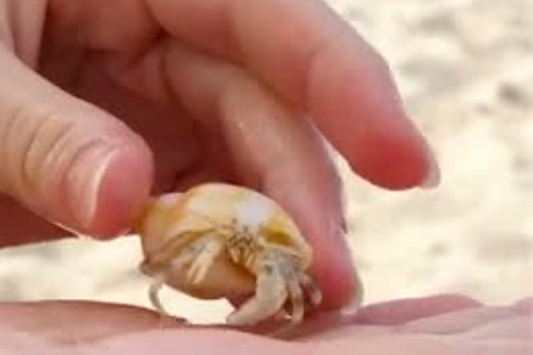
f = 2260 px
Looking through the camera, the pale crab shell is about 31.6 cm away.
The straight-line distance between the surface at 222,120 and the pale crab shell @ 234,234 is 3.0 cm.
The image puts the surface at 308,13 at a depth of 32.3 cm.
The real-world distance between the surface at 308,13 and the surface at 189,87 is approximately 3.0 cm.
From where the picture was taken, the surface at 222,120 is about 34.1 cm away.
In camera coordinates, the surface at 189,87 has a depth of 34.5 cm.
